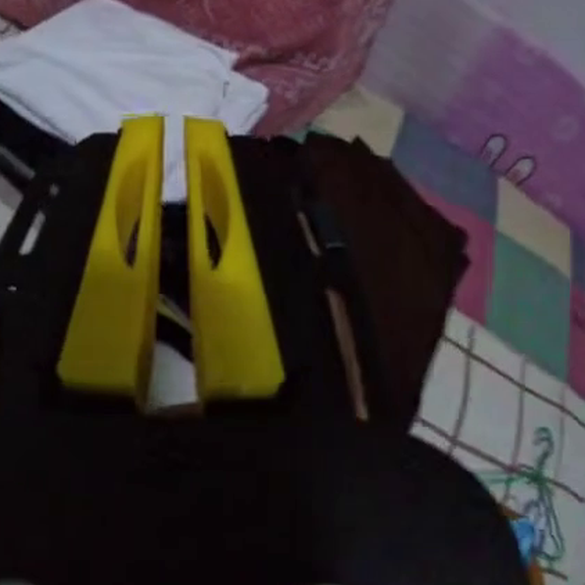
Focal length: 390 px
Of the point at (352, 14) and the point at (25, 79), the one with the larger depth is the point at (352, 14).
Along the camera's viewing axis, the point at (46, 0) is 67 cm out.
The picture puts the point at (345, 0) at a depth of 67 cm.
